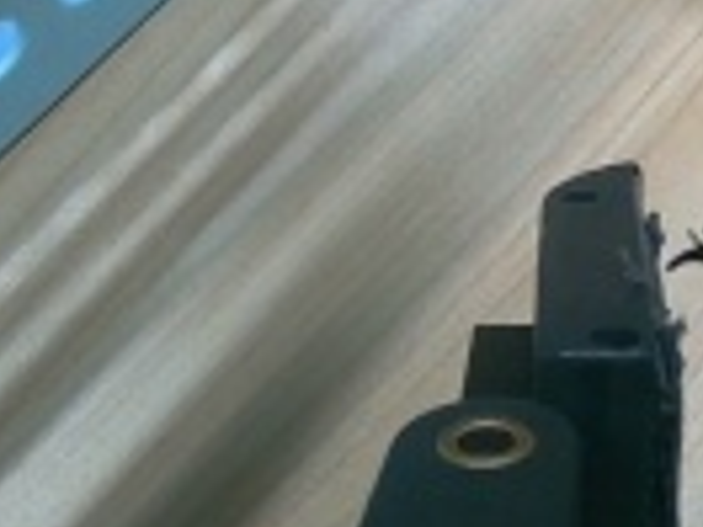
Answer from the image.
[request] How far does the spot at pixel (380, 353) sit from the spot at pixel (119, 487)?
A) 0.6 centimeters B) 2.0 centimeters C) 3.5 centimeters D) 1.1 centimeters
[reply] C
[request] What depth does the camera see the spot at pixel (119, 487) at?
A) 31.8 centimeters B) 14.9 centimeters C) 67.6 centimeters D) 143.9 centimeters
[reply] B
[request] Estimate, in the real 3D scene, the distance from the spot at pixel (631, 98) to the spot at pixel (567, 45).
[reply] 1.2 centimeters
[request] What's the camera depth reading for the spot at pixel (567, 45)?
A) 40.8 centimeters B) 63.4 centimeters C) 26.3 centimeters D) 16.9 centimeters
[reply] D
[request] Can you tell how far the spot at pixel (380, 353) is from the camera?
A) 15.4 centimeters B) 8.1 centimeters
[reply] A
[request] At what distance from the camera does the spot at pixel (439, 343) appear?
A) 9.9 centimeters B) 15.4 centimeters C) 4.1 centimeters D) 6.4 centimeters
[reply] B
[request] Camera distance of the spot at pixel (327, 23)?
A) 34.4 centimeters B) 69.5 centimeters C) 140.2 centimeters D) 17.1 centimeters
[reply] D
